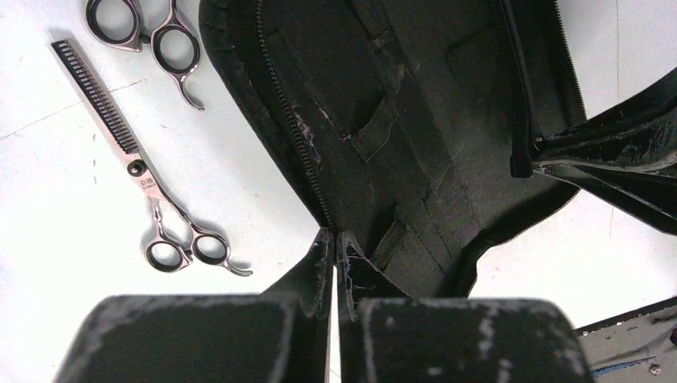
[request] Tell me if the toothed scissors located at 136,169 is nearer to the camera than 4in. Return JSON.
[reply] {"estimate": false}
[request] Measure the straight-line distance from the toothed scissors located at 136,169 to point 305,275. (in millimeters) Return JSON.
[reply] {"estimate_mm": 154}
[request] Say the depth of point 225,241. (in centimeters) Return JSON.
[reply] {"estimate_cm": 22.7}
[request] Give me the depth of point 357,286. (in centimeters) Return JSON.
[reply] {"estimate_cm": 8.3}
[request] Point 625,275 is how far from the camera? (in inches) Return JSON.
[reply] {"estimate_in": 11.6}
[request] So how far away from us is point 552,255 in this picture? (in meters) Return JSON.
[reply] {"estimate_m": 0.274}
